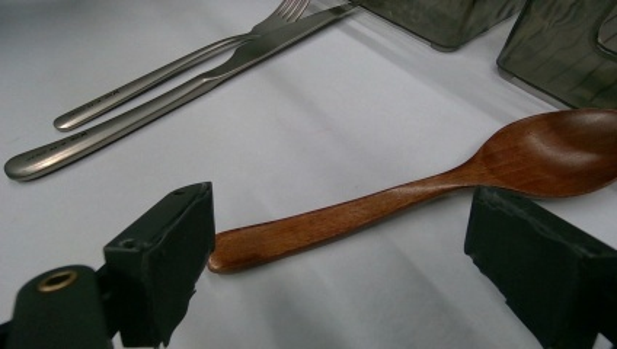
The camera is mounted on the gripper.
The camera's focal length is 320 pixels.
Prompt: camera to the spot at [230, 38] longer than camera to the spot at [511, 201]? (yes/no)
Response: Yes.

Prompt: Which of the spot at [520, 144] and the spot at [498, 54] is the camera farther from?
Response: The spot at [498, 54].

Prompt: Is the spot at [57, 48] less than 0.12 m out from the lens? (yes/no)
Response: No.

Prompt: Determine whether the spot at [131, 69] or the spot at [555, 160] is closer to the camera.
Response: The spot at [555, 160].

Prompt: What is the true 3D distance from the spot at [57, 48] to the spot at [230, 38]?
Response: 0.131 m.

